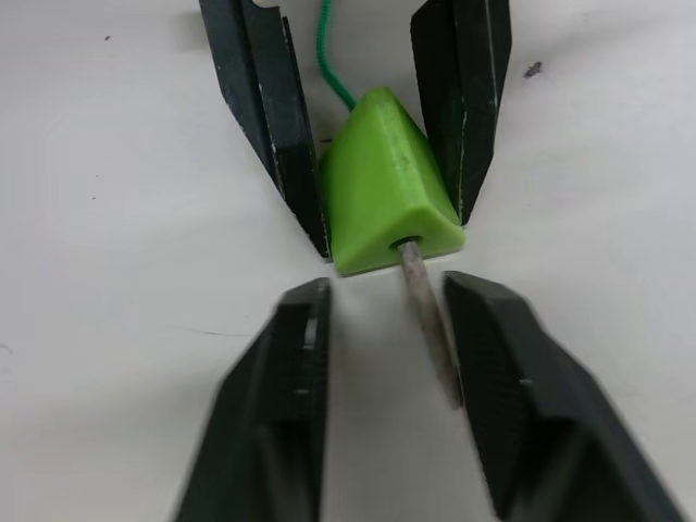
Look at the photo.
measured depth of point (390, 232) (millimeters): 90
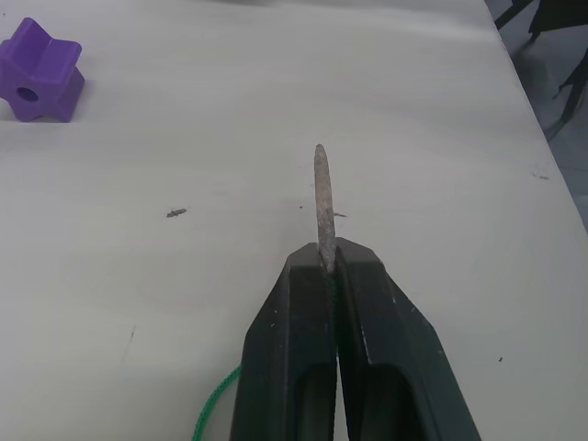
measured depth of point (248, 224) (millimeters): 132
